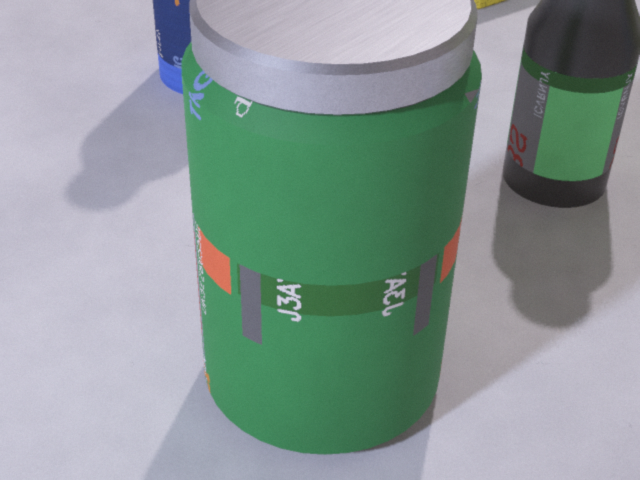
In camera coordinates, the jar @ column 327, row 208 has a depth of 0.260 m.
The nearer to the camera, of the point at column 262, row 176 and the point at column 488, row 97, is the point at column 262, row 176.
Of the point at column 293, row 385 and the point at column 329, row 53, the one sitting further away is the point at column 293, row 385.
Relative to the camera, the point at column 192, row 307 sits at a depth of 0.386 m.
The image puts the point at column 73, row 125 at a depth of 0.486 m.
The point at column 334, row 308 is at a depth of 0.283 m.
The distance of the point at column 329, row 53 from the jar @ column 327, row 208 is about 0.041 m.
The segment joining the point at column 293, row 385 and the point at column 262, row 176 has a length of 0.077 m.
